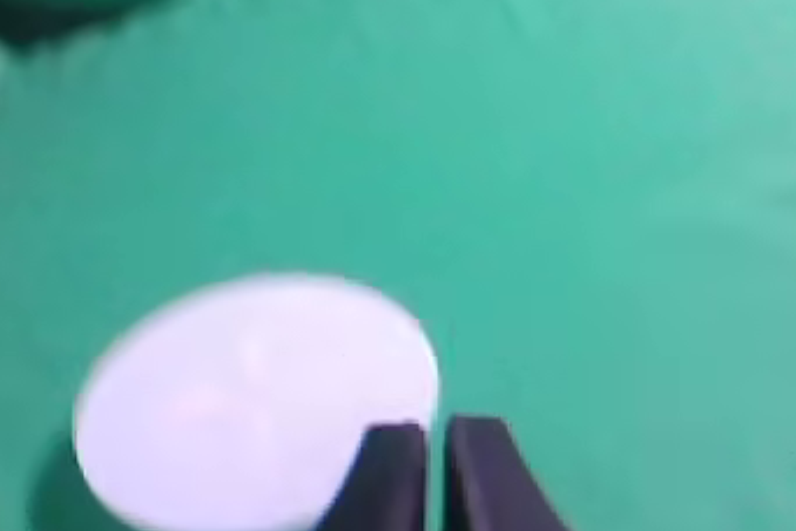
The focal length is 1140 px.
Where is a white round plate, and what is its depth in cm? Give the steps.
Location: (236, 397)
Endpoints: (117, 515), (380, 292)
Span in pixels = sqrt((380 - 117)**2 + (515 - 292)**2) = 345 px
True span ~ 11.8 cm
Distance = focal length * true span / span in pixels = 1140 * 11.8 / 345 = 39.0 cm
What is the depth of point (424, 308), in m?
0.407
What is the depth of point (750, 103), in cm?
46.6
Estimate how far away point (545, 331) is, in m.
0.381
